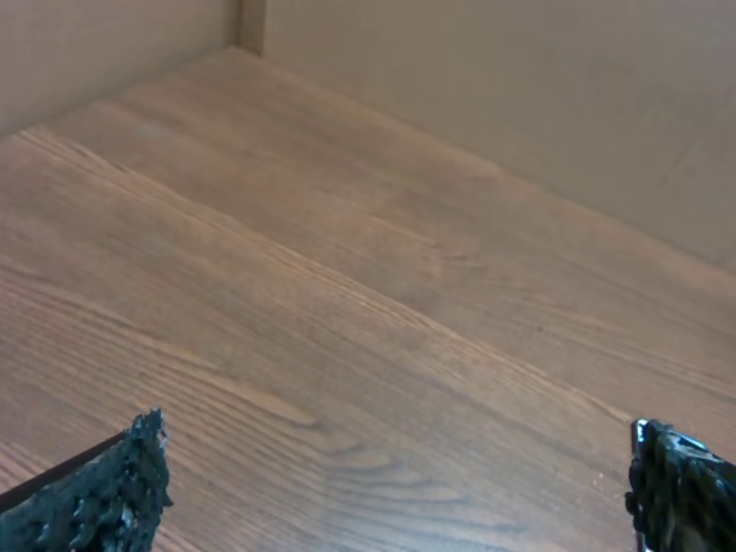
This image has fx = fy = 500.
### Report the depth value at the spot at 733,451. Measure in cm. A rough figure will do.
48 centimetres

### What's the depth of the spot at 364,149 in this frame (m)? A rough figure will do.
0.72 metres

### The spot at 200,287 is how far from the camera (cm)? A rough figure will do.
48 centimetres

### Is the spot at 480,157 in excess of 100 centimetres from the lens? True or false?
False

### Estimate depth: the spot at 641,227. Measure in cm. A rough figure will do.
75 centimetres

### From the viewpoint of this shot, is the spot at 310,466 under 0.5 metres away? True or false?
True

